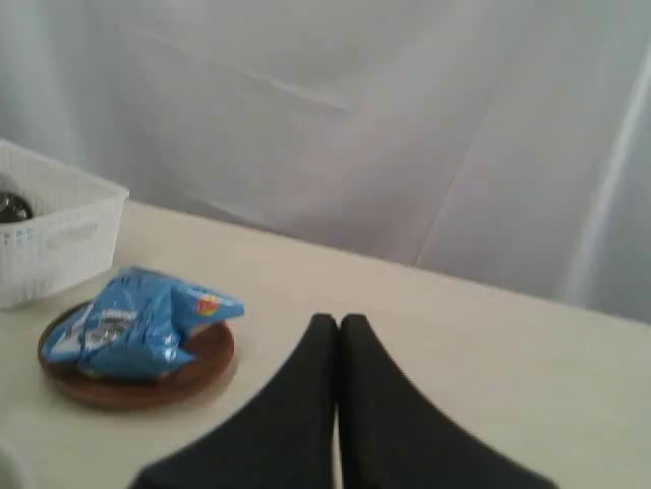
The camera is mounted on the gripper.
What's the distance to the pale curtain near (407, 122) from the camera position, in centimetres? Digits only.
80.4

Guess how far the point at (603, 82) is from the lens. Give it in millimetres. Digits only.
726

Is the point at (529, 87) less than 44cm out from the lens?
no

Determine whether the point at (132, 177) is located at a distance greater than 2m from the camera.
no

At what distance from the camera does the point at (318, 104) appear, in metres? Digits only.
0.831

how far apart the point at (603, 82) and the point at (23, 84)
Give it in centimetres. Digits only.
92.3

